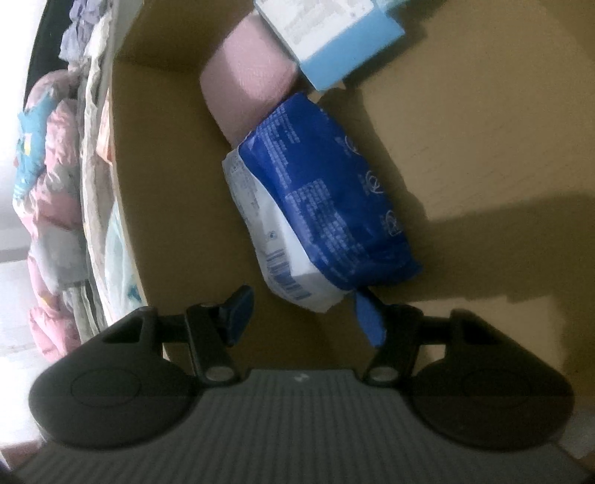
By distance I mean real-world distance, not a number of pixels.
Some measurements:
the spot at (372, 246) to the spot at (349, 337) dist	0.085 metres
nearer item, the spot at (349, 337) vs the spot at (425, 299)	The spot at (425, 299)
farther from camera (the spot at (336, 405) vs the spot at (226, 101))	The spot at (226, 101)
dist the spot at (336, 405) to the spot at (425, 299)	0.121 metres
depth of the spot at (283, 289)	0.161 metres
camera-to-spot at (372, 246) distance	0.132 metres
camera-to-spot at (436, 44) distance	0.121 metres
